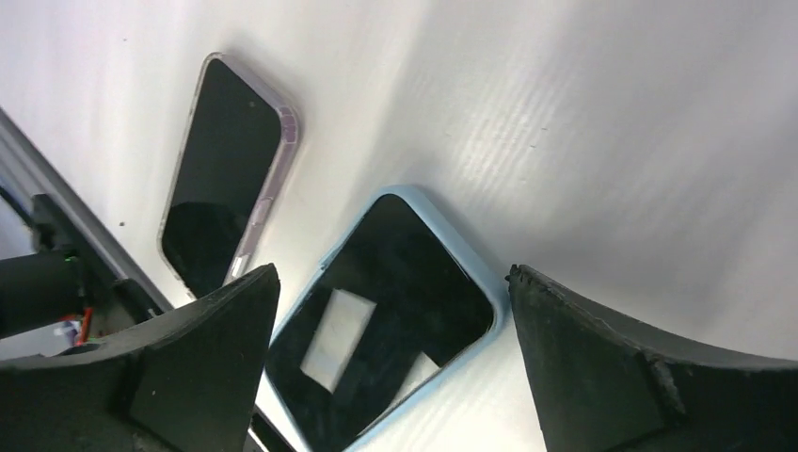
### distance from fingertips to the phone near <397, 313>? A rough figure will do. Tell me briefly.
The gap is 4 centimeters.

